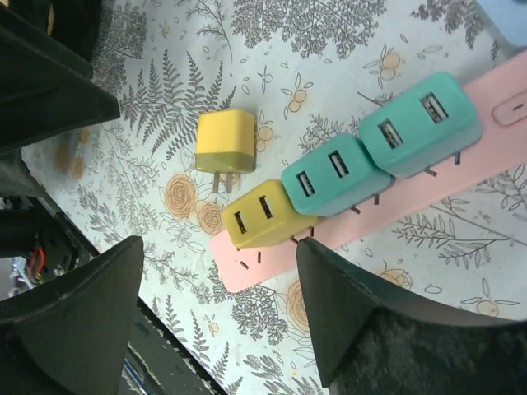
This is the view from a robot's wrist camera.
[request] In this photo, which way should my eyes move to go from the yellow plug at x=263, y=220 to the pink power strip, left or right?
[reply] right
[request] To stack the yellow plug on top of the pink power strip, which way across the picture must the yellow plug be moved, right or left?
[reply] right
